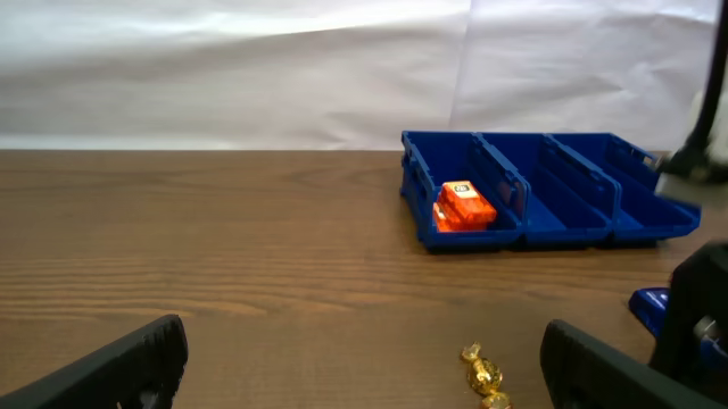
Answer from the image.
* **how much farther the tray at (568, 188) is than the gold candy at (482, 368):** 169 millimeters.
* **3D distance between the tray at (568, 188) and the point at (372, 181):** 247 millimeters.
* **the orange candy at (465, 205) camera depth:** 392 millimeters.
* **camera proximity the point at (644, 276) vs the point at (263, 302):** The point at (263, 302).
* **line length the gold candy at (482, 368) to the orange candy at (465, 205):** 175 millimeters.
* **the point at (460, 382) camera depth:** 267 millimeters.
